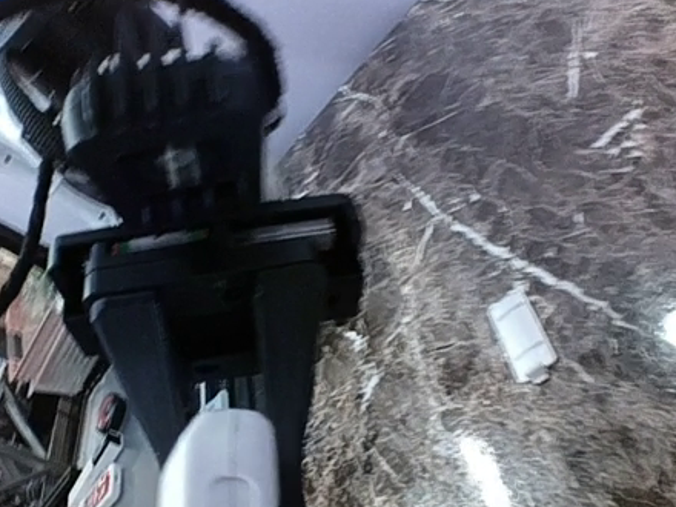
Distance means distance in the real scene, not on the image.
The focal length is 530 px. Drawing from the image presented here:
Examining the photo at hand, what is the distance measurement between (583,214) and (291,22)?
49.2cm

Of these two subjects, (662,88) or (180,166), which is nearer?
(180,166)

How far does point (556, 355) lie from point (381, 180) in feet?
0.864

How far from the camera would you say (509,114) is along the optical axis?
1.244ft

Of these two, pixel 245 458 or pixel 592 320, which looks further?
pixel 592 320

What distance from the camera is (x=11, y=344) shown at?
0.960 metres

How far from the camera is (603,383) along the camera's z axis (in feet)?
0.743

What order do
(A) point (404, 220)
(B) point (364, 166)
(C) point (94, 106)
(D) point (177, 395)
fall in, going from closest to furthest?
(C) point (94, 106) → (D) point (177, 395) → (A) point (404, 220) → (B) point (364, 166)

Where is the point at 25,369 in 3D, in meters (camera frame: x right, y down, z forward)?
(-0.611, 0.222, 0.887)

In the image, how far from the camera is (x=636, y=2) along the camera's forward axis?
32.0cm

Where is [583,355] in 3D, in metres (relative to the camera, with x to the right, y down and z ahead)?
(0.124, 0.050, 0.243)

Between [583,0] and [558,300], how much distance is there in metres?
0.266

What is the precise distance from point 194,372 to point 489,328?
185 mm

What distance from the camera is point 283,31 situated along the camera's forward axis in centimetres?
64.6

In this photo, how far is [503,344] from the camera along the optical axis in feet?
0.933

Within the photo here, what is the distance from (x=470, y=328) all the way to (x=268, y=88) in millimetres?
252

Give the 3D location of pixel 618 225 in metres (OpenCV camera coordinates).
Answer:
(0.154, -0.017, 0.262)

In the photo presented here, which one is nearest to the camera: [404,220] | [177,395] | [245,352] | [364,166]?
[177,395]

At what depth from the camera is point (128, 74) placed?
0.079m

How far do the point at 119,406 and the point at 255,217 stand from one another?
65.2 centimetres

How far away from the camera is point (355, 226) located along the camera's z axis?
0.167 meters

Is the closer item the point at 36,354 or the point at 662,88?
the point at 662,88

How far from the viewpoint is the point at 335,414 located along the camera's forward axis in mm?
367
